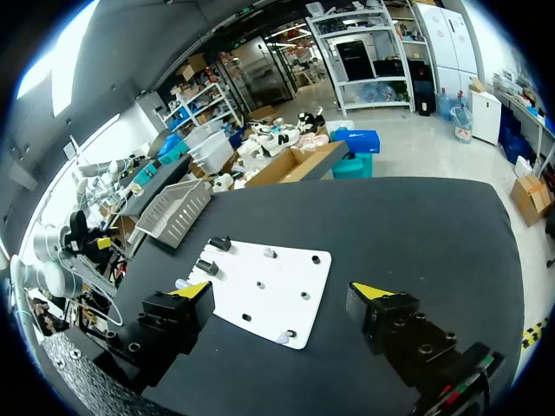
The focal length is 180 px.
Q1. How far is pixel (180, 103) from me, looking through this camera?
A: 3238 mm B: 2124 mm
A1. A

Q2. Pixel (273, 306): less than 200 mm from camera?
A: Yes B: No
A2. B

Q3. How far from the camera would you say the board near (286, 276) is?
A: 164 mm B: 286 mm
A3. B

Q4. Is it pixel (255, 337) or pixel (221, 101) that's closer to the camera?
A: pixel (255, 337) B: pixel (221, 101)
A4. A

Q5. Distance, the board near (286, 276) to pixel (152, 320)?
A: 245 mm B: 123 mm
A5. A

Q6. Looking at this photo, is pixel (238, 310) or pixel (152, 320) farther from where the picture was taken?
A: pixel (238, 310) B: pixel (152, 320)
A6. A

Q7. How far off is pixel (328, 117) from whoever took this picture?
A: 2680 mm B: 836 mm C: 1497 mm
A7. A

